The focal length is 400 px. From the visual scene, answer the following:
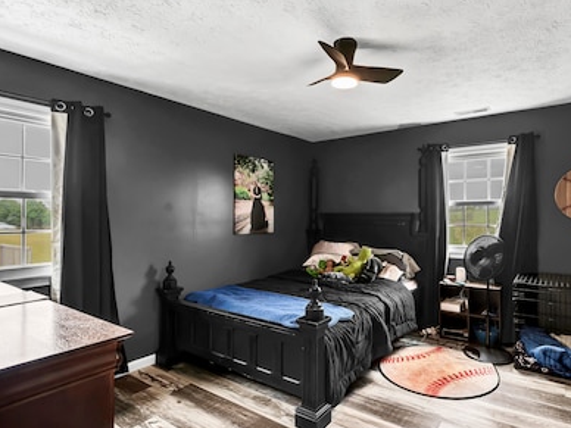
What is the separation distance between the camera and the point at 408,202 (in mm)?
4575

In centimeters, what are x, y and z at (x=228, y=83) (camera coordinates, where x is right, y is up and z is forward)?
(-44, 106, 324)

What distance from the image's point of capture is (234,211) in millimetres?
4341

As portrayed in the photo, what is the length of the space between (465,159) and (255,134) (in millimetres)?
2387

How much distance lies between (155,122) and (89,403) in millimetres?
2805

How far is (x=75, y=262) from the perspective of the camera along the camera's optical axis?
120 inches

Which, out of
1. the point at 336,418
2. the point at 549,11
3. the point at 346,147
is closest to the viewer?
the point at 549,11

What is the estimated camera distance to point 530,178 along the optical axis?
11.9ft

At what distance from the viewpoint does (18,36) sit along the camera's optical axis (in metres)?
2.57

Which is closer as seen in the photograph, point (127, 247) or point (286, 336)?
point (286, 336)

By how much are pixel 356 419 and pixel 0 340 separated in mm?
2059

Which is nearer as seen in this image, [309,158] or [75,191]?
[75,191]

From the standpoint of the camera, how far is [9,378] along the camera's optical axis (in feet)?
3.53

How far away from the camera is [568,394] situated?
8.93ft

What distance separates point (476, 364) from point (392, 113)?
248 cm

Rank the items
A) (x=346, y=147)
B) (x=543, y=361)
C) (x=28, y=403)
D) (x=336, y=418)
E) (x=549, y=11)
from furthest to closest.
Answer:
(x=346, y=147), (x=543, y=361), (x=336, y=418), (x=549, y=11), (x=28, y=403)

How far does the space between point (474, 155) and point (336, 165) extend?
5.86 ft

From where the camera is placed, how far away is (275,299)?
11.2 ft

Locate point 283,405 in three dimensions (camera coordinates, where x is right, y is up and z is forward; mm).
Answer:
(4, -1306, 2782)

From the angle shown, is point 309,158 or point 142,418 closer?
point 142,418

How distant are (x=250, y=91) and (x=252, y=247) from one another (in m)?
1.80

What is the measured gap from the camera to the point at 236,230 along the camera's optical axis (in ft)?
14.2

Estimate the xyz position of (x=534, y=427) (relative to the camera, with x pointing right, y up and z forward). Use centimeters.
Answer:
(156, -132, 236)
